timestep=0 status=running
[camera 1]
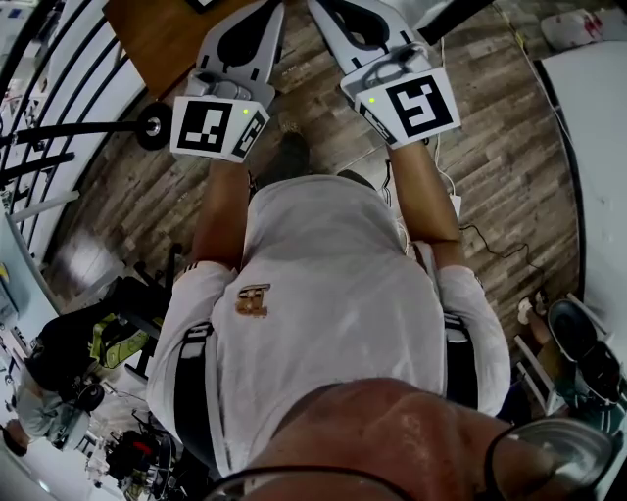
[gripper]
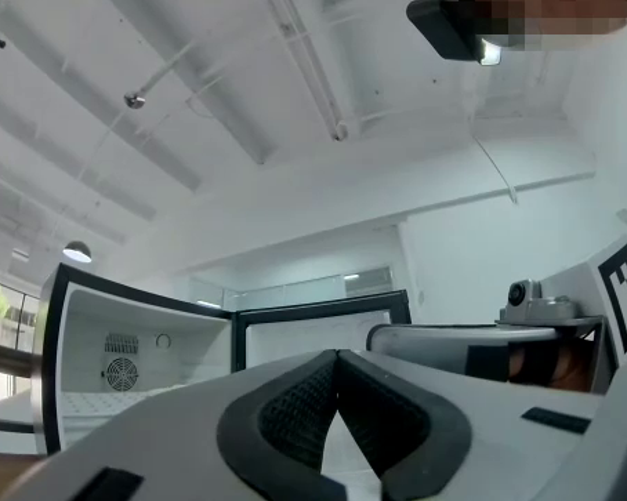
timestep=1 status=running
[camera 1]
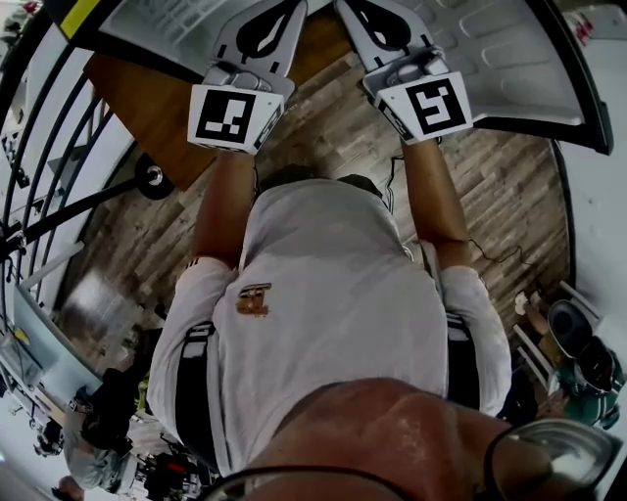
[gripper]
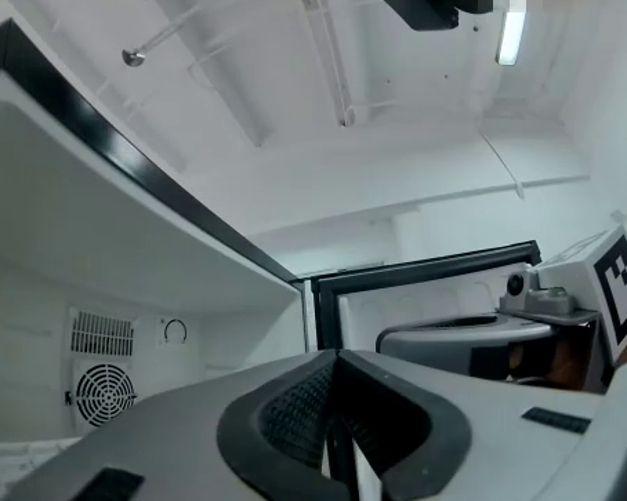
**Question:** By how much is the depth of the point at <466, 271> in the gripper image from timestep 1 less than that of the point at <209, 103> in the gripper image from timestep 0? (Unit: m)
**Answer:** 2.09 metres.

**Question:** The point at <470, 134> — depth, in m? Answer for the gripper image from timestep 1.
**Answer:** 2.16 metres.

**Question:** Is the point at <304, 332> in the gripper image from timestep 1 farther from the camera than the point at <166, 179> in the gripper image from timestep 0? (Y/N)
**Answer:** N.

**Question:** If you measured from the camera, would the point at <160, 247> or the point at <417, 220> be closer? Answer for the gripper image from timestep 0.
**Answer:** The point at <417, 220>.

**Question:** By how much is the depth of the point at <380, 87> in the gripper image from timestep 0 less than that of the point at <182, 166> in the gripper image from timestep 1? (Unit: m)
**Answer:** 1.03 metres.

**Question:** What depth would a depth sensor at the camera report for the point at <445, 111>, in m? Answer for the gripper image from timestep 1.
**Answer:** 2.42 metres.

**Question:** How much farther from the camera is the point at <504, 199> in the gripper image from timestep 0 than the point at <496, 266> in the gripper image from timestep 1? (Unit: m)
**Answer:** 1.52 metres.

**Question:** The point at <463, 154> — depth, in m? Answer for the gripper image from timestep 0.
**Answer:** 2.11 metres.

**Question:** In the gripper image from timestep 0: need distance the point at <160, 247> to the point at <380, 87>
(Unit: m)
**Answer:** 5.07 metres.

